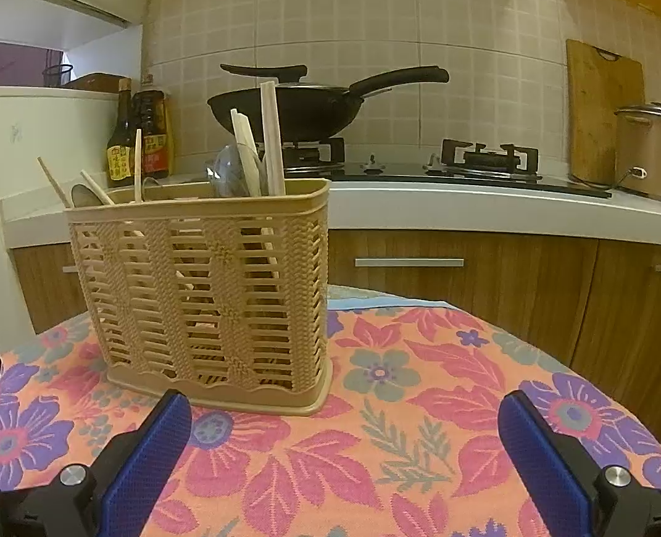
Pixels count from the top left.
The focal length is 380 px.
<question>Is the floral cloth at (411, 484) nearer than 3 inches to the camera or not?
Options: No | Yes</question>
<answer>No</answer>
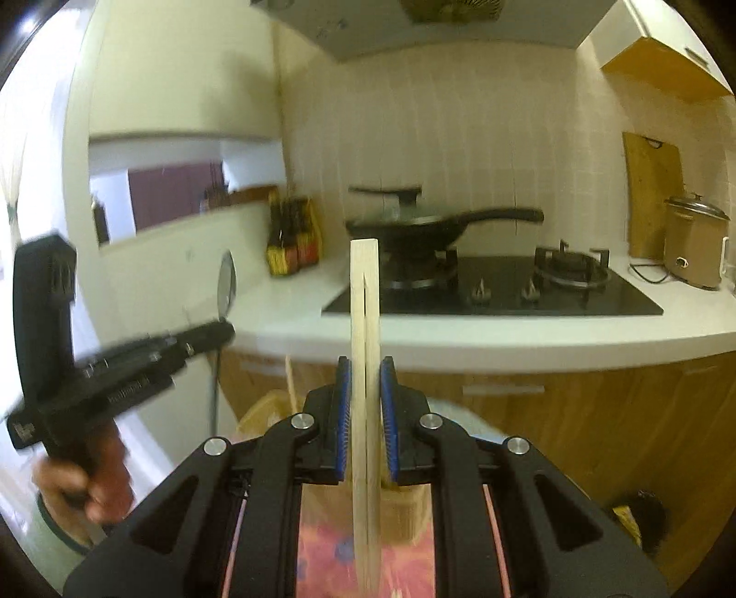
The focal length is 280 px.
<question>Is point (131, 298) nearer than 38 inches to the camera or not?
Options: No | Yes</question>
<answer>Yes</answer>
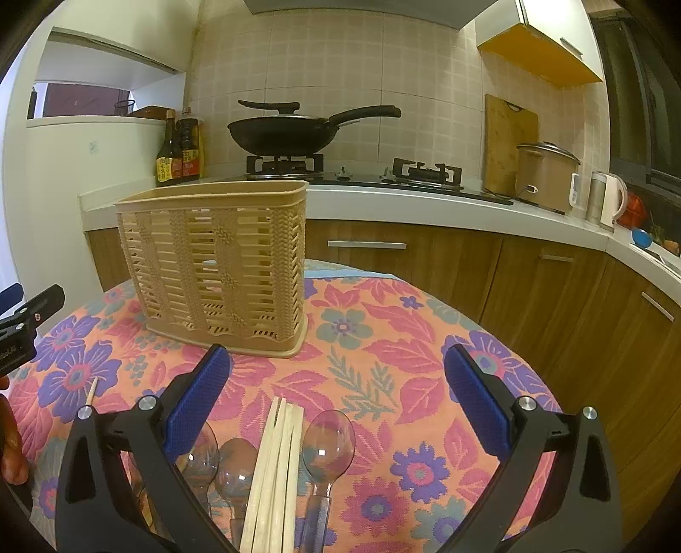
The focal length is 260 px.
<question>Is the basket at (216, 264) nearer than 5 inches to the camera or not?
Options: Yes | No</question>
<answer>No</answer>
